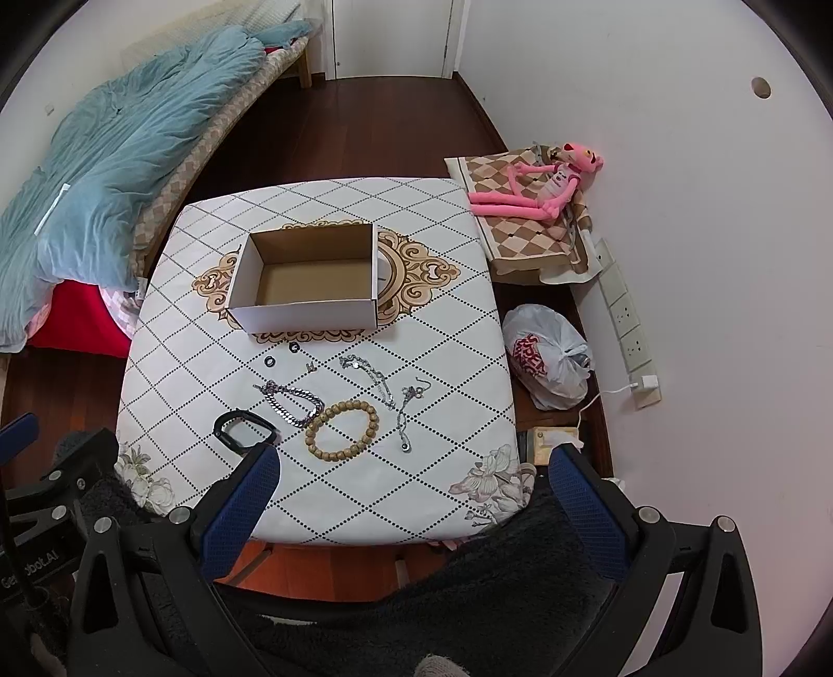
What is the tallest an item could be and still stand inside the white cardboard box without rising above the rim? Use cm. ~6.8cm
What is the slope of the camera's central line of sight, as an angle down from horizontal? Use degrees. ~64 degrees
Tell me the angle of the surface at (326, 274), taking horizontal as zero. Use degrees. ~2 degrees
